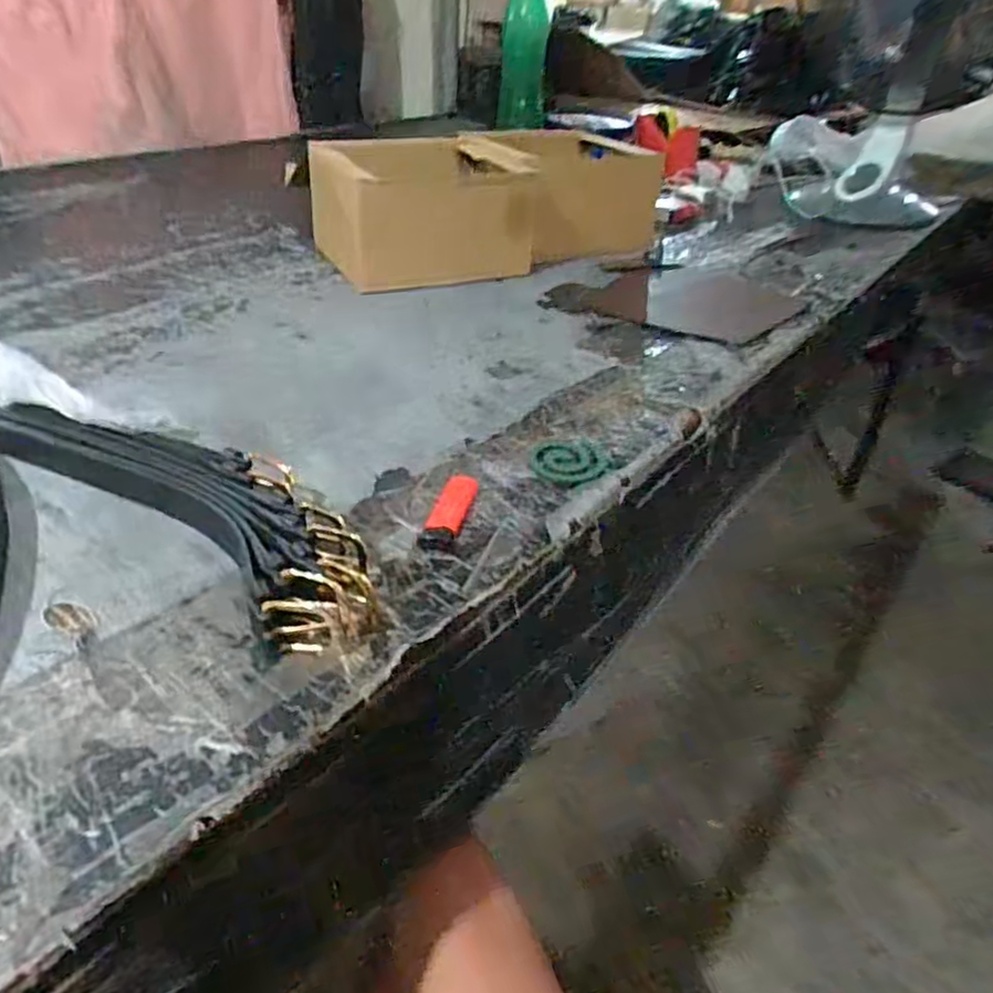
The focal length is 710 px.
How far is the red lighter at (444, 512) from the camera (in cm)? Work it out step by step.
Opposite edges: (468, 475), (431, 549)
Physical size: about 6.2 cm
Size in pixels = sqrt((468 - 431)^2 + (549 - 475)^2) = 83 px
Distance from the camera = focal length * physical size / size in pixels = 710 * 6.2 / 83 = 53.0 cm
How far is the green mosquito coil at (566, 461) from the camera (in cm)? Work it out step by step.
Opposite edges: (529, 463), (613, 462)
Physical size: about 7.1 cm
Size in pixels = sqrt((613 - 529)^2 + (463 - 462)^2) = 84 px
Distance from the camera = focal length * physical size / size in pixels = 710 * 7.1 / 84 = 60.0 cm
